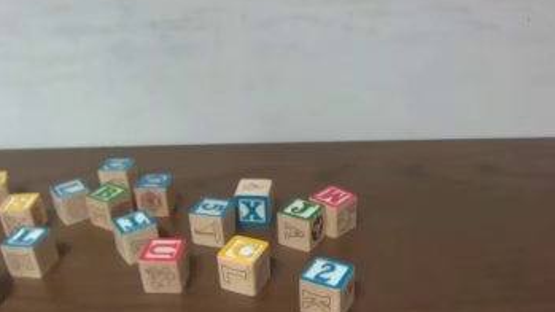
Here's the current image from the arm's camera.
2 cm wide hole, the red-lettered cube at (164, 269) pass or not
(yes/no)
no
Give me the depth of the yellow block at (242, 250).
37.5 cm
